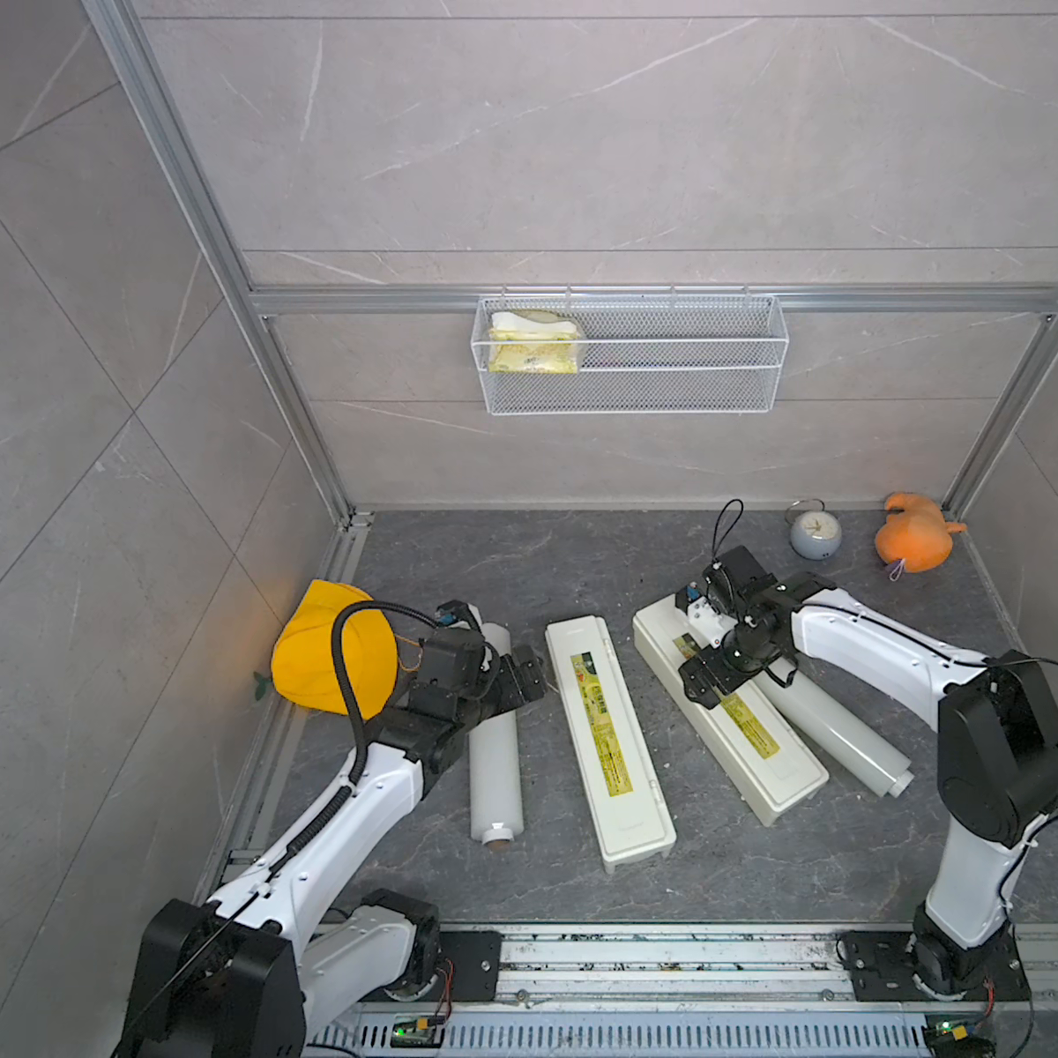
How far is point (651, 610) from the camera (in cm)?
97.1
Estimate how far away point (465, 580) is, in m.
1.126
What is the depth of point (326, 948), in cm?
54.7
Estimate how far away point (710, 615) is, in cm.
83.9
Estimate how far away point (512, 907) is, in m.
0.798
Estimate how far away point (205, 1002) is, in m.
0.429
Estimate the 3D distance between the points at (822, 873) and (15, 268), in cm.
108.9
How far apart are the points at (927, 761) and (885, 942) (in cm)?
25.5
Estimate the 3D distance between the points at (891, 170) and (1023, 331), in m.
0.352
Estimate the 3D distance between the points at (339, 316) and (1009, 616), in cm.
121.2
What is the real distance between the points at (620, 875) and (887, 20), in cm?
104.1
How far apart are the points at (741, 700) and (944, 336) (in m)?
0.649
